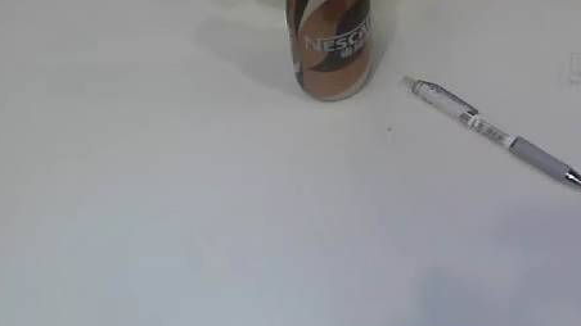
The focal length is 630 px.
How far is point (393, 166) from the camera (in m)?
0.437
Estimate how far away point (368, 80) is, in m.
0.477
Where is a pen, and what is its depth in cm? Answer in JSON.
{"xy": [444, 100], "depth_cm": 44.9}
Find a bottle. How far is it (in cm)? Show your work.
Location: (329, 1)
Opposite edges: (287, 14), (369, 14)
Apparent size = 369 − 287 = 82 px
Physical size ≈ 5.4 cm
Distance from the camera = focal length × physical size / apparent size = 630 × 5.4 / 82 = 41.5 cm
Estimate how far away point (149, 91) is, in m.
0.505
